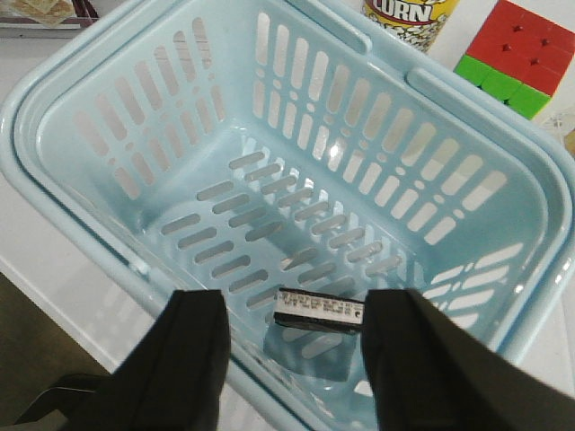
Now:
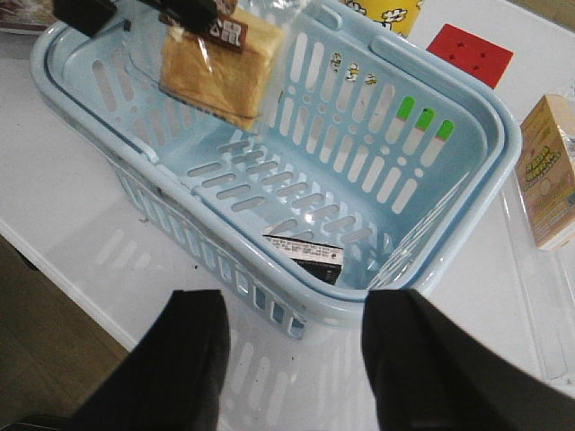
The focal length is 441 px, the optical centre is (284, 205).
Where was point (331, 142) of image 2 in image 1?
[356, 165]
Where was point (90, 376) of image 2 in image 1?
hidden
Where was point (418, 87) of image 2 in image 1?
[464, 132]
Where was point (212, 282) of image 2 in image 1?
hidden
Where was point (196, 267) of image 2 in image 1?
hidden
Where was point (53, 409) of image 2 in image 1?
[90, 366]
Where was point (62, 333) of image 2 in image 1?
hidden
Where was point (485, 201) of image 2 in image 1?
[544, 316]
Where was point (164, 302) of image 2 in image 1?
hidden
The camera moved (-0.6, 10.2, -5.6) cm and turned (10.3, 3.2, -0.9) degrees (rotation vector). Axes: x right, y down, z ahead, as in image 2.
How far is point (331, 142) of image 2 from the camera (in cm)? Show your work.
Same point in image 1: (356, 165)
Lens distortion: small
Without the rotation = (356, 165) rotated by (-10.3, -3.2, 0.9) degrees = (331, 245)
Disparity in y = 245 − 142 = 103 px
Pixels from centre = 245 − 205 = 40 px
Depth = (focal length × move down − pixels from centre × move ahead) / disparity = (441 × 10.2 − 40 × (-5.6)) / 103 = (4498.2 − (-224)) / 103 = 4722.2 / 103 = 45.8 cm
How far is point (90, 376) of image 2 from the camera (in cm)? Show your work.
Same point in image 1: hidden, so can't triangulate
Depth by eye ≈ 108.8 cm
